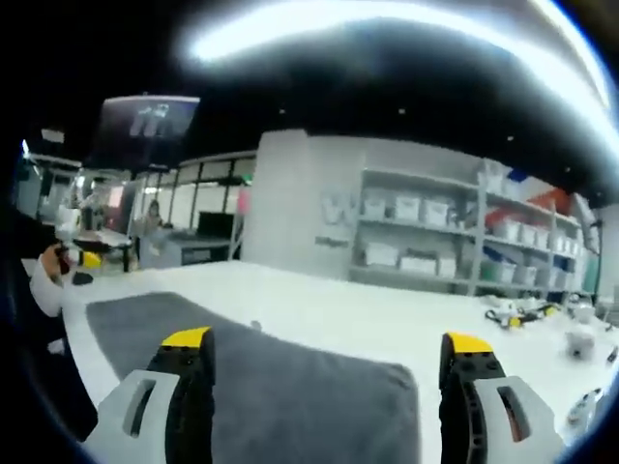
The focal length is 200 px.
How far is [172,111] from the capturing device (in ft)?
1.840

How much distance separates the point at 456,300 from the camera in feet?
2.944

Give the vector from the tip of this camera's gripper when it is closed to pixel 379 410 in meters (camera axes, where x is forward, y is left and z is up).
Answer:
(0.086, -0.071, -0.192)

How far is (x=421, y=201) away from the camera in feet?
6.838

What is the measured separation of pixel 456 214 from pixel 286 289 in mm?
2710

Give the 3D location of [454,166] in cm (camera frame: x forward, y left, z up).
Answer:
(256.5, -202.8, 114.6)

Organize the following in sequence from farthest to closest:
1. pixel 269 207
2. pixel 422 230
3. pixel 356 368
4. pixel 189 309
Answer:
pixel 269 207
pixel 422 230
pixel 189 309
pixel 356 368

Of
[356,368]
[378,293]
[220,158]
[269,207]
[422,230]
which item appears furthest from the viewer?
[220,158]

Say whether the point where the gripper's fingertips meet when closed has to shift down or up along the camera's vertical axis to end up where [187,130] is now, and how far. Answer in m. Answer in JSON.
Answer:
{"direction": "up", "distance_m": 0.510}

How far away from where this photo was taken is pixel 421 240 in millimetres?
2638

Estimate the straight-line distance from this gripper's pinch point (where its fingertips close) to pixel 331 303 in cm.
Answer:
64.5

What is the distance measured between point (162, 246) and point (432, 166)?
3950 millimetres

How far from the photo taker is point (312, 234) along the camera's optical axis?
300.0cm

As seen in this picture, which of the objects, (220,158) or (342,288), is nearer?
(342,288)

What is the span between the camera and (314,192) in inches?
117.73

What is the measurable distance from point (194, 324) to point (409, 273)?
2333mm

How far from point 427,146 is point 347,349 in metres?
3.253

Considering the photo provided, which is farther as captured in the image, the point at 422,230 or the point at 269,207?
the point at 269,207

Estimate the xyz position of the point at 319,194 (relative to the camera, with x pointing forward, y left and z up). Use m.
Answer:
(2.982, 0.053, 0.676)

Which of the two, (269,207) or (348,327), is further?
(269,207)

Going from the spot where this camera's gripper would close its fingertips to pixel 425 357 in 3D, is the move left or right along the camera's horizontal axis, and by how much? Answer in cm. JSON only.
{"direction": "right", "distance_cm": 22.5}

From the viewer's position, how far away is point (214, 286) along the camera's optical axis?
698mm

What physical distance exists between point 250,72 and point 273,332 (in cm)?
287.1

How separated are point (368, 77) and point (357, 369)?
104.41 inches

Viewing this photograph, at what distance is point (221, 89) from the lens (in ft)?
6.913

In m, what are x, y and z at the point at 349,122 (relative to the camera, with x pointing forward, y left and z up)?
(2.734, -0.401, 1.801)

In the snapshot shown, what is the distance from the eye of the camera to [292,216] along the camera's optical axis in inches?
119.61
